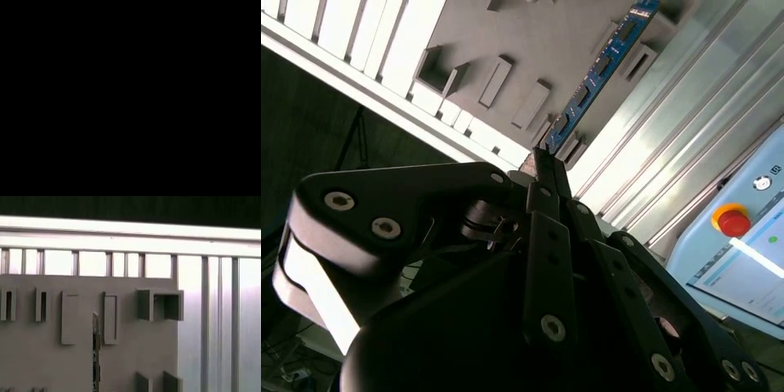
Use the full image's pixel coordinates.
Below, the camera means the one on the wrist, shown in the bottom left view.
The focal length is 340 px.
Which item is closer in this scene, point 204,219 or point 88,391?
point 88,391

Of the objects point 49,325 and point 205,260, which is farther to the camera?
point 205,260

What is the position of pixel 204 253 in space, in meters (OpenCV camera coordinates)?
(0.087, -0.050, 0.423)

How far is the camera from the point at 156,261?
40.5cm

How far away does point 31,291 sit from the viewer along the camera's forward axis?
1.168 ft

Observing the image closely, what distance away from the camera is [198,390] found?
42.1cm

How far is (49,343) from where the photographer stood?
0.363 meters

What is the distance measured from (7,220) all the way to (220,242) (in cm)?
25.5

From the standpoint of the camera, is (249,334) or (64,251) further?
(249,334)

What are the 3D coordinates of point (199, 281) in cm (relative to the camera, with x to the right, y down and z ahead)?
(8.1, -1.6, 42.2)

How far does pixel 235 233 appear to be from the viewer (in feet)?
1.420

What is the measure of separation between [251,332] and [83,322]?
0.209m

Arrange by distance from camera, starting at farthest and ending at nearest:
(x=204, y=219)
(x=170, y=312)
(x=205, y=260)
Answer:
(x=204, y=219) → (x=205, y=260) → (x=170, y=312)

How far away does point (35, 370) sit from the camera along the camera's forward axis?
0.360m

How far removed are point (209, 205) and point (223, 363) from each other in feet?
3.202

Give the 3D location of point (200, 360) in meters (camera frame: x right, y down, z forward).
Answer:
(0.081, 0.078, 0.422)

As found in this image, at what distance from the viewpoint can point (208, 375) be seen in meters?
0.425

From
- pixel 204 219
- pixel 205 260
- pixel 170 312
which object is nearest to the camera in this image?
pixel 170 312

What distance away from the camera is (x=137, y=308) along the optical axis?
392mm

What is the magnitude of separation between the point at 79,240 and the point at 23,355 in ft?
0.469

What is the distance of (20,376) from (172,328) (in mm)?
180

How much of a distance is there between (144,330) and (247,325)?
13.4cm

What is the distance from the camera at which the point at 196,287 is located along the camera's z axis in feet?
1.379
